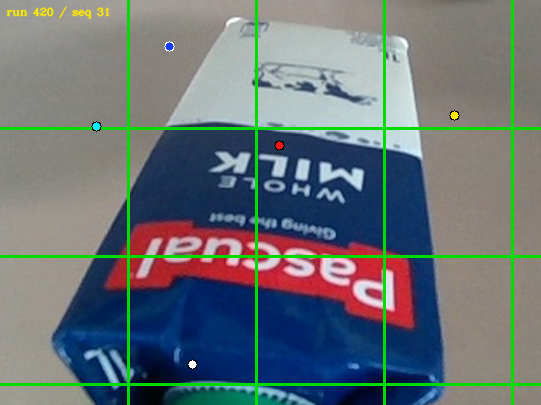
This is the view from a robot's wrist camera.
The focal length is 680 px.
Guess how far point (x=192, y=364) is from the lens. 11.5 cm.
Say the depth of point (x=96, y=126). 46.8 cm.
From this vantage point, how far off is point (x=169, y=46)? 43.7 cm.
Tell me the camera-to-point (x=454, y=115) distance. 45.1 cm.
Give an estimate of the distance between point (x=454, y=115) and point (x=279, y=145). 30.9 cm.
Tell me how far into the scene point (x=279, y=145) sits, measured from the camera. 17.1 cm.
